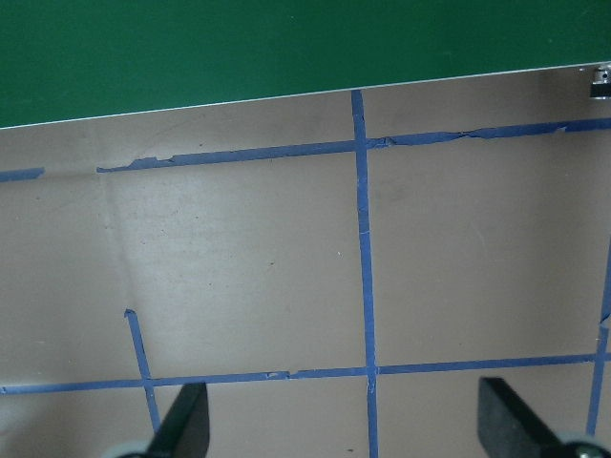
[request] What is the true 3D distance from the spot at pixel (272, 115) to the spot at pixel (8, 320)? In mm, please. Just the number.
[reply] 356
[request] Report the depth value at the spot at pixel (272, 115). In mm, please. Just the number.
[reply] 397
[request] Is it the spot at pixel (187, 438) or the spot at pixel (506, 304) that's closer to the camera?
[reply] spot at pixel (187, 438)
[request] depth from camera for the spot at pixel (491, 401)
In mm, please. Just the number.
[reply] 135
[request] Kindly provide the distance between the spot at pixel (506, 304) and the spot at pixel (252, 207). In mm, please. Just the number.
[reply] 271
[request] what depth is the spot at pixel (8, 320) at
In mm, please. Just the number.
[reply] 466
